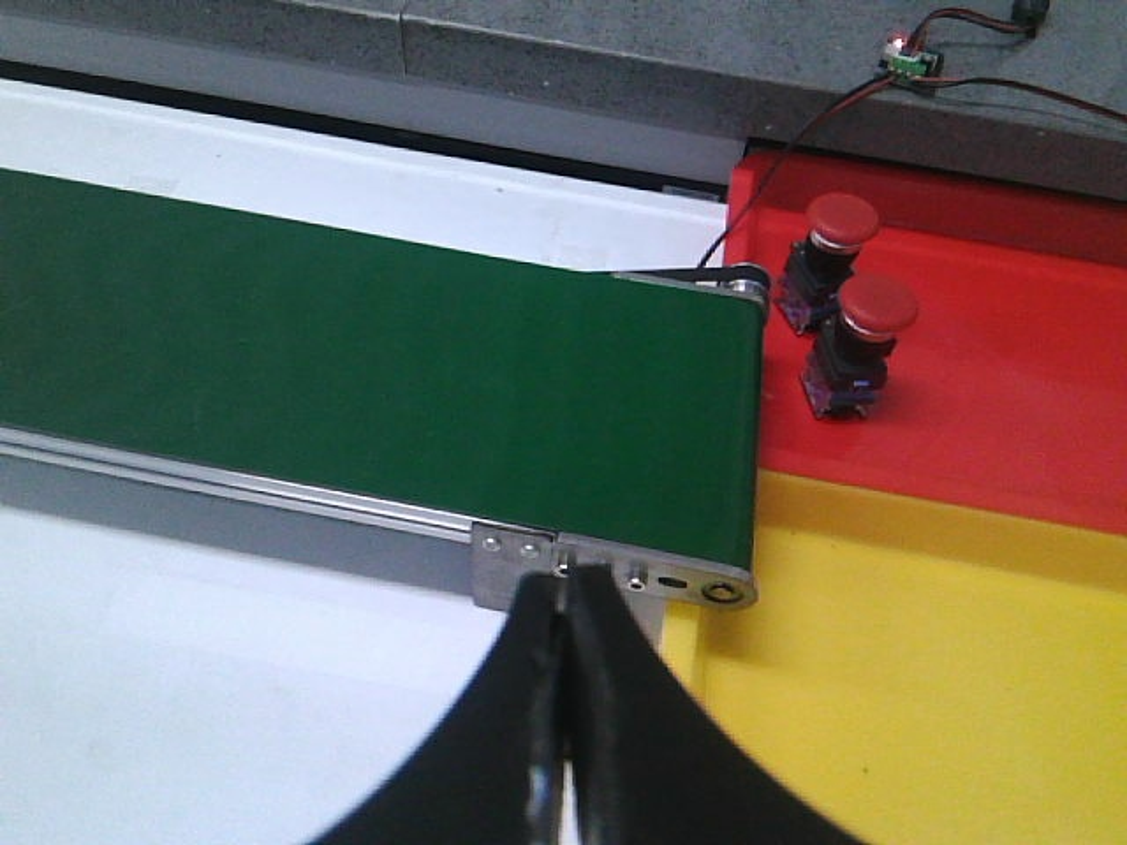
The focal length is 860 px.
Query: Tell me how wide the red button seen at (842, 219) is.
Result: Just about 3.7 cm.
